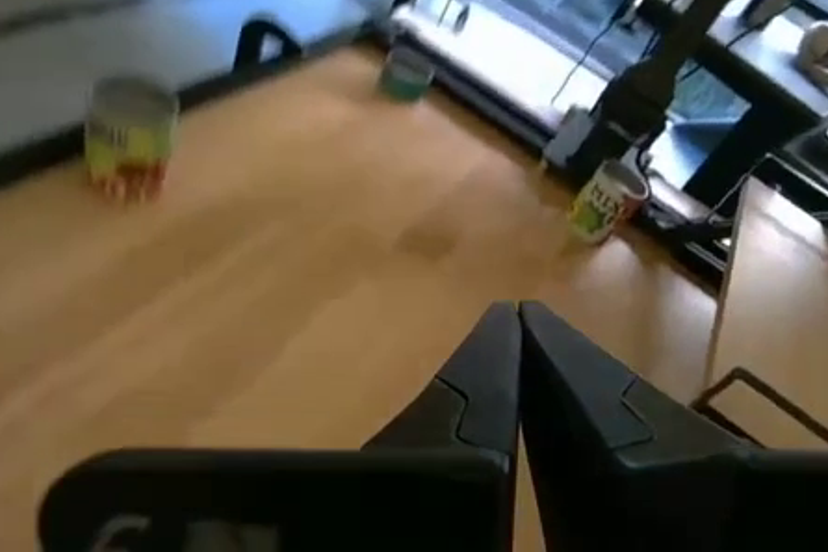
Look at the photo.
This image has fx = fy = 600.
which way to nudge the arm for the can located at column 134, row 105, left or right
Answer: To center on the can located at column 134, row 105, the arm must translate left.
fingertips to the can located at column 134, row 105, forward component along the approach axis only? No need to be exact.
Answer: The fingertips would come level with the can located at column 134, row 105 after a forward move of 0.37 metres.
